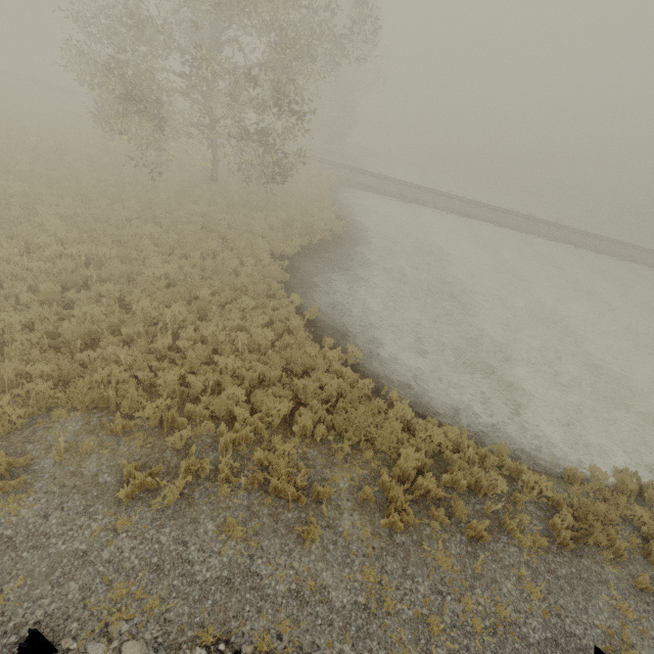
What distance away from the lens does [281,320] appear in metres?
10.2

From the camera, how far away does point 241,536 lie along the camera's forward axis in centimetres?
509

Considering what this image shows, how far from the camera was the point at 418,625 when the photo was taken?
4715 mm

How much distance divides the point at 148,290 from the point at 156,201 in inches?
301

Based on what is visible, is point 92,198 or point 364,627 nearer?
point 364,627

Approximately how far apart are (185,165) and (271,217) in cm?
862

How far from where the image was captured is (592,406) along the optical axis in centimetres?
1112

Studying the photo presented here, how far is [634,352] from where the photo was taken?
1559cm

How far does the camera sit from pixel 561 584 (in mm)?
5652

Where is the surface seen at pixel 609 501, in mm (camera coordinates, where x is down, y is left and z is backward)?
(3786, -6140, -7105)

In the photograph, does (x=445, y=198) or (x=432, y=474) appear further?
(x=445, y=198)

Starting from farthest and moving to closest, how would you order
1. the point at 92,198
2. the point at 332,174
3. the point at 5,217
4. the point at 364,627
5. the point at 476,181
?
the point at 476,181 > the point at 332,174 > the point at 92,198 > the point at 5,217 > the point at 364,627

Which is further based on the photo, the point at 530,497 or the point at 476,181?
the point at 476,181

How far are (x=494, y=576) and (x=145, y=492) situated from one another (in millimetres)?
5936

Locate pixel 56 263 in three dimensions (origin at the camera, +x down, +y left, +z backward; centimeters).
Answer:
(-179, 757, -916)

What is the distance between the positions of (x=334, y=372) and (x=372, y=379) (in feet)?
3.65

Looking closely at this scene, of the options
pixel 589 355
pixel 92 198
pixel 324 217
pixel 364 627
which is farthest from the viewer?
pixel 324 217

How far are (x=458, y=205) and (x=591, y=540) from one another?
2973 cm

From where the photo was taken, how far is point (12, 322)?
6.96 m

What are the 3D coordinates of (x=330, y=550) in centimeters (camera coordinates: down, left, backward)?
(357, -6, -523)

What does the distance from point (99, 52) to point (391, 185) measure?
877 inches

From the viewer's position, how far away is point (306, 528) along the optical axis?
504 centimetres
